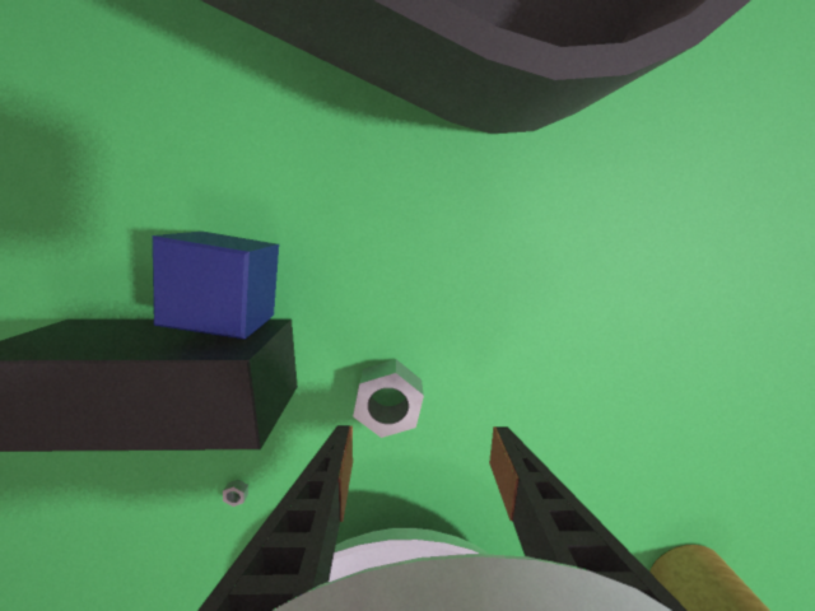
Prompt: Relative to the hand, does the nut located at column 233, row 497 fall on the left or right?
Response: Should be left.

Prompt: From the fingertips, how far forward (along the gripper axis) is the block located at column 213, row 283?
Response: 0.006 m along the approach axis.

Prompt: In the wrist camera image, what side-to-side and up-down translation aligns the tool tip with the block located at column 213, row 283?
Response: Move 0.065 m left and 0.056 m up.

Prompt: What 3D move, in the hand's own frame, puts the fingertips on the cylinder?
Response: 0.134 m right, 0.090 m down and 0.015 m forward, gripper frame.

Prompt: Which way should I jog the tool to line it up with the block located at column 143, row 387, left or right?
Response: Left, judging by the image.

